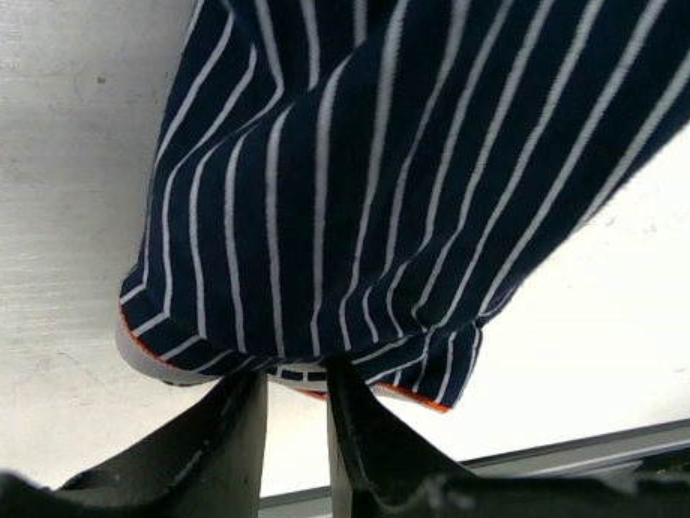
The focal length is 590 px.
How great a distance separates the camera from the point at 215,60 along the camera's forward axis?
95 mm

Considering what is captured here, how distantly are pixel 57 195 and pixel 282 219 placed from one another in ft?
0.146

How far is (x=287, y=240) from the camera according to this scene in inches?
4.14

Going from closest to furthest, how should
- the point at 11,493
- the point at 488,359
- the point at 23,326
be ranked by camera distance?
1. the point at 11,493
2. the point at 23,326
3. the point at 488,359

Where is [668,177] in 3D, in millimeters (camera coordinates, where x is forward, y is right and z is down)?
(163, 87, -22)

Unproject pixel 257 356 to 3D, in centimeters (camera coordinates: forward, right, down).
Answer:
(12.3, -1.9, 2.1)

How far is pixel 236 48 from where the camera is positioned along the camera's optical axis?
0.093 metres

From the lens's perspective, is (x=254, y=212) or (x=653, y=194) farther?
(x=653, y=194)

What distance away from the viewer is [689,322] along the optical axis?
0.235m

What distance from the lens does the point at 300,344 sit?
0.125 metres

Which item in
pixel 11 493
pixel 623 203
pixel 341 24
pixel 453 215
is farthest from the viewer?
pixel 623 203

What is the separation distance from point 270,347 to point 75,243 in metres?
0.045

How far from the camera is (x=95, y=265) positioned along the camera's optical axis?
0.408 ft

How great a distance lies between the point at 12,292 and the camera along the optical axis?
0.123 meters

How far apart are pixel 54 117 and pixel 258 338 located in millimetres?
55

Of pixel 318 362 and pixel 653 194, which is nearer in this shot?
pixel 318 362

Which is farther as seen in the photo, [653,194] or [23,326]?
[653,194]

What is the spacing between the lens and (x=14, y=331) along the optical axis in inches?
5.15

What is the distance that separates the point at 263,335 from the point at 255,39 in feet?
0.185

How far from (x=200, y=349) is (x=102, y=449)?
0.279 feet

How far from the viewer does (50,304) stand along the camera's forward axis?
0.128 meters

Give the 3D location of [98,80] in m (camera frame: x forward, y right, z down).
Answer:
(0.097, -0.041, -0.029)

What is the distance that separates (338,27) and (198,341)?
2.57 inches
